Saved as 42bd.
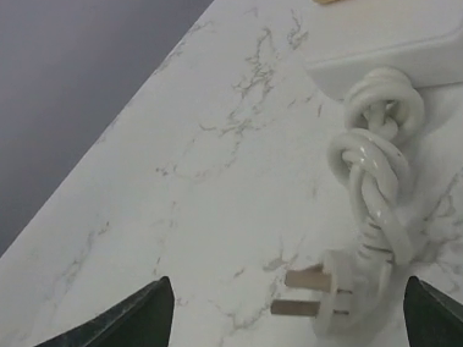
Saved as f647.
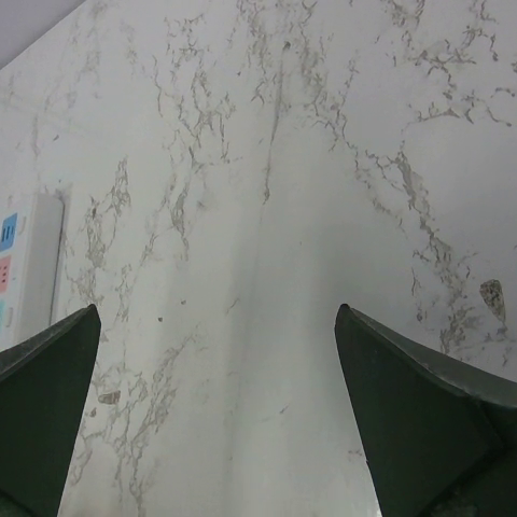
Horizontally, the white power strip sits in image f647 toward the left.
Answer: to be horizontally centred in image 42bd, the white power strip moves left.
